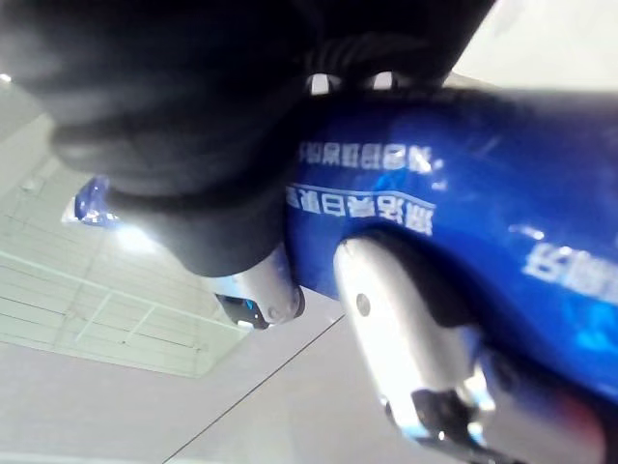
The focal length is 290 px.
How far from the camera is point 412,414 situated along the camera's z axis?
58 millimetres

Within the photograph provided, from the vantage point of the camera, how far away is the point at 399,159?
0.238ft

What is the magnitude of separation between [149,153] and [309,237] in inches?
2.11

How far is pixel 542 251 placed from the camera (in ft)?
0.213

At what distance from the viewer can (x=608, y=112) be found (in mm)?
51

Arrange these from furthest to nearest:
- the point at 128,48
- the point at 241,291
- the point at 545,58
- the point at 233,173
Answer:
the point at 545,58
the point at 241,291
the point at 233,173
the point at 128,48

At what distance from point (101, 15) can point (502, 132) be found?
0.080m

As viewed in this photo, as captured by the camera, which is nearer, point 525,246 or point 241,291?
point 525,246

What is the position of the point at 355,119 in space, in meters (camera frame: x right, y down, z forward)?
(0.013, -0.030, 0.071)

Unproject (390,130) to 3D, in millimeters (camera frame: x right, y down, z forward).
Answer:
(21, -26, 68)

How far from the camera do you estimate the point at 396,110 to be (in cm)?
6.7

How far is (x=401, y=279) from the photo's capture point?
0.063 meters

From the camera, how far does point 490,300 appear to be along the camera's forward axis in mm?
63

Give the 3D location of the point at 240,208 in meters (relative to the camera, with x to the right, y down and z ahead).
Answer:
(-0.016, -0.008, 0.073)

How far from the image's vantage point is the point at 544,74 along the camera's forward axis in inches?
9.38

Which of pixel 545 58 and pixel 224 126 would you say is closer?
pixel 224 126

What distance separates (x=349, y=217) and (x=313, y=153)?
22 millimetres

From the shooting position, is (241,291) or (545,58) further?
(545,58)

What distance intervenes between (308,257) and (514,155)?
61 millimetres

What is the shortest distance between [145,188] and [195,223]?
0.014 metres

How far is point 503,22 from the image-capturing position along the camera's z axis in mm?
259

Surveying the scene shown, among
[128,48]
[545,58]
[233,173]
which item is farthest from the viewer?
[545,58]

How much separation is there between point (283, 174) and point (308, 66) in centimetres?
2.5
